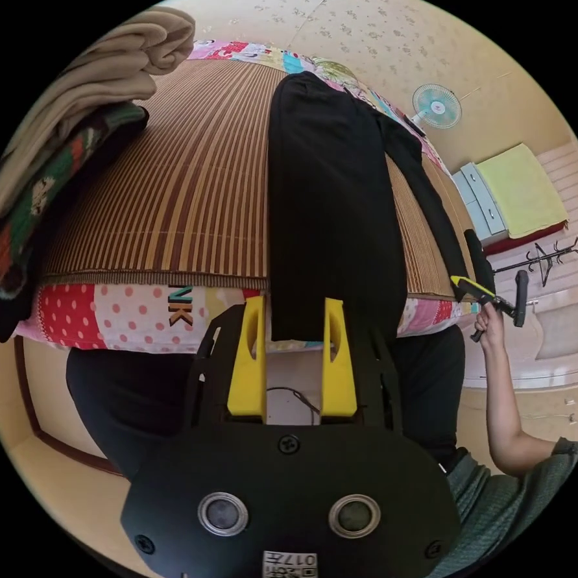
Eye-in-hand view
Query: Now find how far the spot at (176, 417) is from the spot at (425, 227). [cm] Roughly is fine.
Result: 88
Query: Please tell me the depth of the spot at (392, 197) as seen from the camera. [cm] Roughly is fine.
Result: 48
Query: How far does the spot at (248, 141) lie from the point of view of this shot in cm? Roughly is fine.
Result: 32
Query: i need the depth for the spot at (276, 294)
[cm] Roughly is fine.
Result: 27
